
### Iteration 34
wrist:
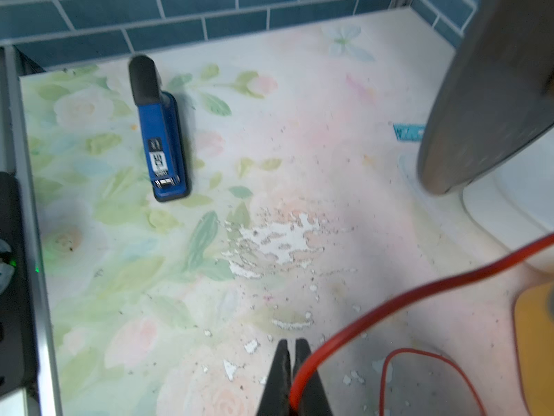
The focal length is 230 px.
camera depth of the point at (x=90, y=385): 19.4 cm.
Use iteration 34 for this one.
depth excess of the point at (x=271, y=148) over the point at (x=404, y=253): 5.1 cm.
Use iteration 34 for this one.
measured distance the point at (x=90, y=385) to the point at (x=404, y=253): 32.0 cm.

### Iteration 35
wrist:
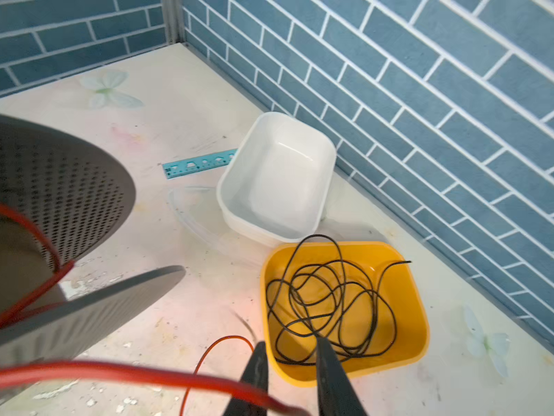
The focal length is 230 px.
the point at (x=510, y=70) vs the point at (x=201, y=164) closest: The point at (x=510, y=70).
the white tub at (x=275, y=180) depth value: 46.7 cm.

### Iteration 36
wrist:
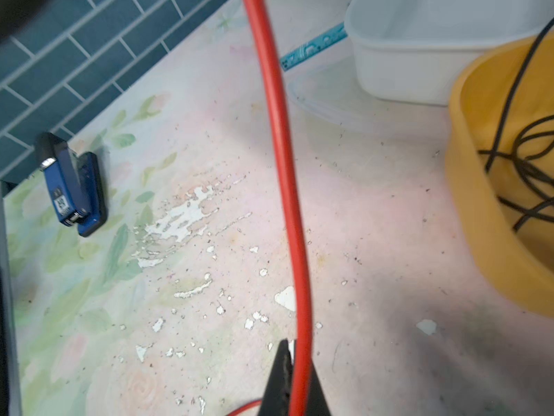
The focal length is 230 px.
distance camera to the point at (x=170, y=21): 50.4 cm.
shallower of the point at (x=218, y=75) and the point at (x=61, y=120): The point at (x=218, y=75).

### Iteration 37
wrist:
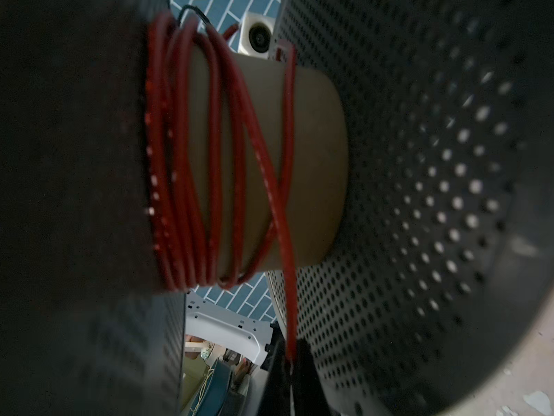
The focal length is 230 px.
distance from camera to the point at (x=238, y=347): 45.4 cm.
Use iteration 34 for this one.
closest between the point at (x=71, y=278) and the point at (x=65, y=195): The point at (x=71, y=278).

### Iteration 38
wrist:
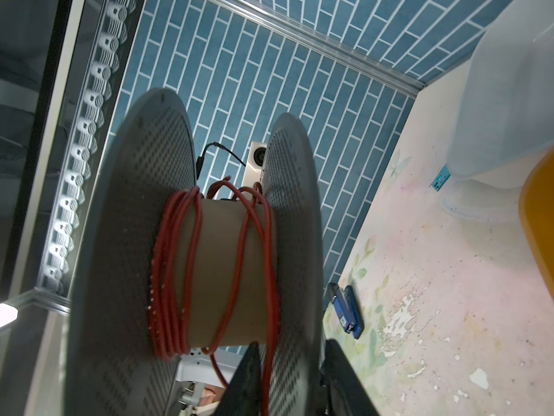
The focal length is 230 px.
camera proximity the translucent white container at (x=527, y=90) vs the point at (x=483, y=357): The point at (x=483, y=357).
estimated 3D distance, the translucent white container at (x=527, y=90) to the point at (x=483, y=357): 32.9 cm.

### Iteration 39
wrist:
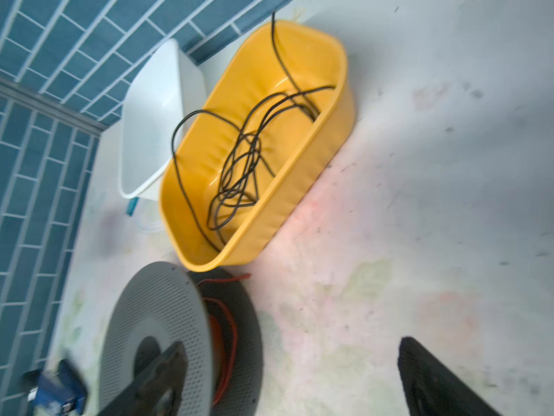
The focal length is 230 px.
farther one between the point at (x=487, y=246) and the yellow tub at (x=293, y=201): The yellow tub at (x=293, y=201).
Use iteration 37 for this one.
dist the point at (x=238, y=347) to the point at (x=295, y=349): 43.3 cm.
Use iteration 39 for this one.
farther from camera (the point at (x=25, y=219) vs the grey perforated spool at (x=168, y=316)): The point at (x=25, y=219).
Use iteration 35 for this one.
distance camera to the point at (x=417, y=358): 29.5 cm.
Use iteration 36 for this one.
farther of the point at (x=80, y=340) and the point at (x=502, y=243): The point at (x=80, y=340).
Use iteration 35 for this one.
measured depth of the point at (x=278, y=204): 44.1 cm.
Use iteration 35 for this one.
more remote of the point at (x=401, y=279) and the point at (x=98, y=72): The point at (x=98, y=72).
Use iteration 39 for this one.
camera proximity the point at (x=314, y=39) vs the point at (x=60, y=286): The point at (x=314, y=39).
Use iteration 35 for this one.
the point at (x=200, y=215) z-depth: 39.6 cm.
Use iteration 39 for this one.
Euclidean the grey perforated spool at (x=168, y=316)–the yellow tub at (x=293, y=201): 16.8 cm.
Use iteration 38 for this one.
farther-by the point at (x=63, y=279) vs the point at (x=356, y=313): 30.0 cm.
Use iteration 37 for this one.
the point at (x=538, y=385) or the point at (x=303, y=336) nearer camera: The point at (x=303, y=336).
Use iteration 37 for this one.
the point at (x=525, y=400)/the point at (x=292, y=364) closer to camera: The point at (x=292, y=364).
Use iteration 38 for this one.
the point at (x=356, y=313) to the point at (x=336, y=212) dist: 32.1 cm.
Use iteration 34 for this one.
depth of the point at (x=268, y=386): 6.9 cm.
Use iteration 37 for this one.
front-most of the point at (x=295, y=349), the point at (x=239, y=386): The point at (x=295, y=349).
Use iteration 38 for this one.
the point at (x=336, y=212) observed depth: 76.0 cm.
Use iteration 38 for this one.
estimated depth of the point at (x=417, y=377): 30.7 cm.
